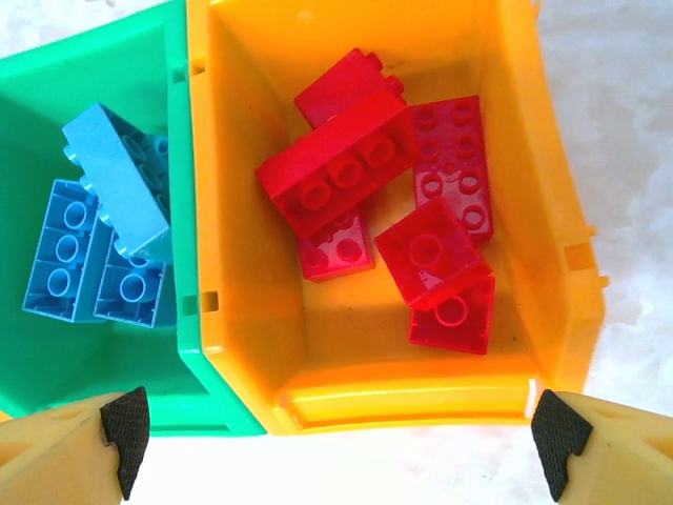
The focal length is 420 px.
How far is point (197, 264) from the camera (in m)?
0.14
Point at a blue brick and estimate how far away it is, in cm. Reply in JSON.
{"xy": [122, 160], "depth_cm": 16.0}
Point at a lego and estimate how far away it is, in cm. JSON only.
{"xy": [449, 170], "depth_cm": 18.3}
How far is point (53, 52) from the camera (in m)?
0.18
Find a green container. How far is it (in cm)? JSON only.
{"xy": [127, 63], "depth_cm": 17.9}
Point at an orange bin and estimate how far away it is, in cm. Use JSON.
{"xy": [317, 357], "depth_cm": 20.6}
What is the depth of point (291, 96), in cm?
21.0
